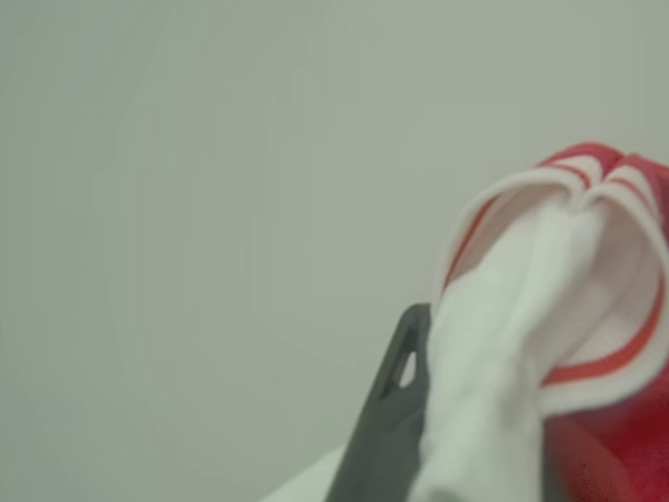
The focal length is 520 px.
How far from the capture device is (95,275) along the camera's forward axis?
17.34 inches

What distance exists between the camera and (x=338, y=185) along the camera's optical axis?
44.1 centimetres

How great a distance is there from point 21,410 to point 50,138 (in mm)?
215

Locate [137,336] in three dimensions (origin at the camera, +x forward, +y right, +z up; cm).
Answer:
(44.1, -15.7, -7.1)

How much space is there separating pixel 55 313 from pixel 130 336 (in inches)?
2.34

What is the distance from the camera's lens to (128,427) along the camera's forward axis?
43.9 centimetres

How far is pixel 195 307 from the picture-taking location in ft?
1.449

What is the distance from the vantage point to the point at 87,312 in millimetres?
441

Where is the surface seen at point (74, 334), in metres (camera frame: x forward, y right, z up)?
(0.441, -0.205, -0.068)

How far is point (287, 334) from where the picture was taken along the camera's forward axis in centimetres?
44.0

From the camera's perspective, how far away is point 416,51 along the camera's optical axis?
43.8cm

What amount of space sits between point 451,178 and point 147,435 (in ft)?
1.091

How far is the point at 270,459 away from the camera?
43.6 cm

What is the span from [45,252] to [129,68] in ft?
0.512

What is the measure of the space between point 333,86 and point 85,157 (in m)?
0.195

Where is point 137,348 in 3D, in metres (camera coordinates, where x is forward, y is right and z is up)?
(0.441, -0.158, -0.081)

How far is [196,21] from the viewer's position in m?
0.424

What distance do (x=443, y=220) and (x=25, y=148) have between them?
1.056 feet
